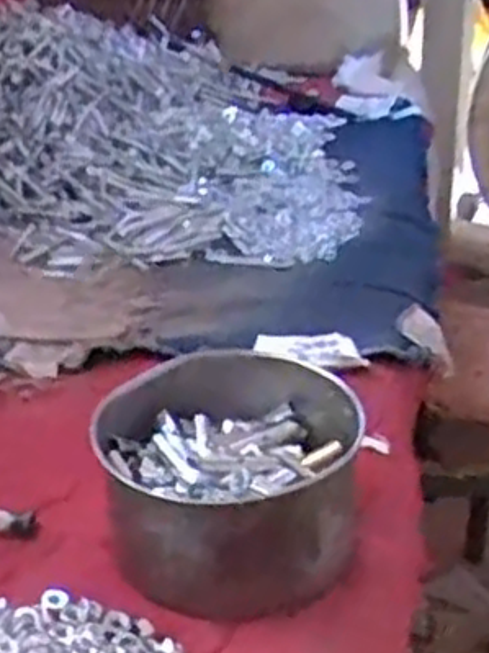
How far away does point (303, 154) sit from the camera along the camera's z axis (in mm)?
1136

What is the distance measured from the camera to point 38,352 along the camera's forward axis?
783mm

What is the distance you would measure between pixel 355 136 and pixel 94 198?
1.099 feet

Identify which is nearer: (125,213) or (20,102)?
(125,213)

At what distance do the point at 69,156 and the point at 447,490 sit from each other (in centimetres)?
51.0

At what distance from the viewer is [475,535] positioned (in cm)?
118.5

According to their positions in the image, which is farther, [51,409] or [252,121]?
[252,121]

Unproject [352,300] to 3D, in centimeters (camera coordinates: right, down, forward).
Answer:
(8.2, -1.9, 78.3)

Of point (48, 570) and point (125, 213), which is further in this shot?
point (125, 213)

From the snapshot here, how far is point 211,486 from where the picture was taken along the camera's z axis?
0.529 m

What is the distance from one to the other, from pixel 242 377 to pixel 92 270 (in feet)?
1.200

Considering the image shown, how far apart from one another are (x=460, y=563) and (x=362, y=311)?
54.3cm

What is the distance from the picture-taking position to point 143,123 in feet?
3.749

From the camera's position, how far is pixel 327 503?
0.499m

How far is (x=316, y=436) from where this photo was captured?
591mm

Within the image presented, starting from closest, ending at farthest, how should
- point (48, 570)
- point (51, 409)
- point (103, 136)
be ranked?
point (48, 570) < point (51, 409) < point (103, 136)

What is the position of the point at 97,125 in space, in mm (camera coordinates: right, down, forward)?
(-155, -209, 1114)

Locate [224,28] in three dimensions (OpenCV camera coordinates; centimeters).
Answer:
(-2.5, -37.4, 136.9)

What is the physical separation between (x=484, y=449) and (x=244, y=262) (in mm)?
278

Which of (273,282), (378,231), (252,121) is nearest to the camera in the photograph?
(273,282)

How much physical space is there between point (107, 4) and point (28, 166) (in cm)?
41.2

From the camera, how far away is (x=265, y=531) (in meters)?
0.479

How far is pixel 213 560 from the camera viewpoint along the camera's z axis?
483 mm
